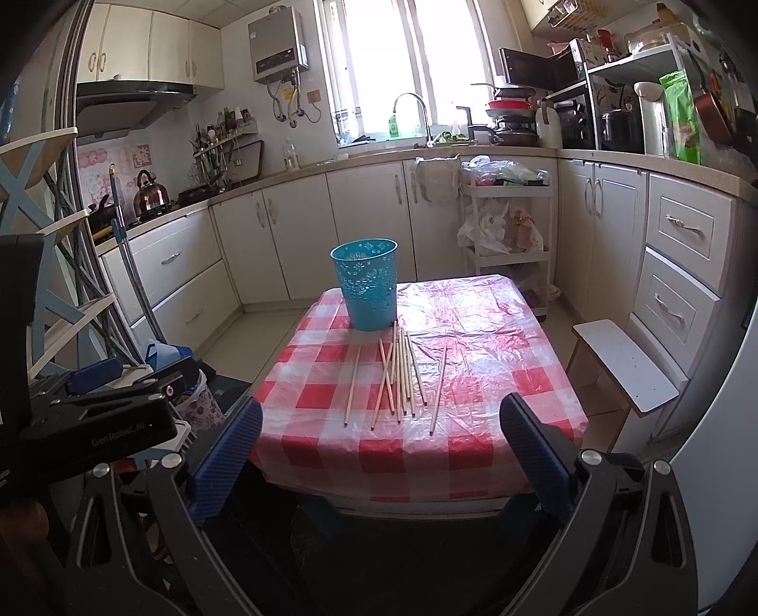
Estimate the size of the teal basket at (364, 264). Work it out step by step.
True size ~ 19.3 cm
Edges: (364, 240), (364, 330)
Size in pixels = 330 - 240 = 90 px
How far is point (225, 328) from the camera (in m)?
1.561
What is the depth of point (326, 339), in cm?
57.6
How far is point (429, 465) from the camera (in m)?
0.319
